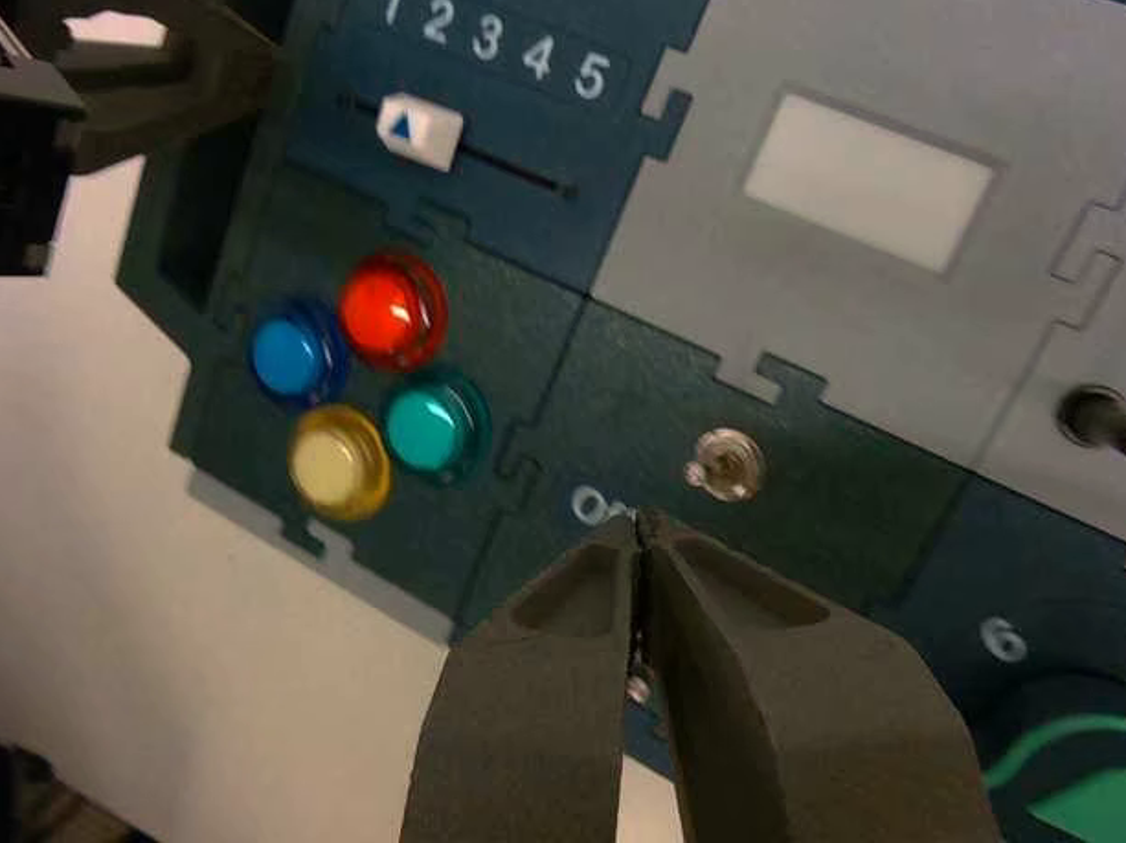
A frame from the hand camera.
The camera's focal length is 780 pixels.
Width of the top switch please. (Unit: inches)
=> My estimate is 0.7 inches.
How far away does the top switch sit from the point where this was shot in inches?
=> Around 7.7 inches.
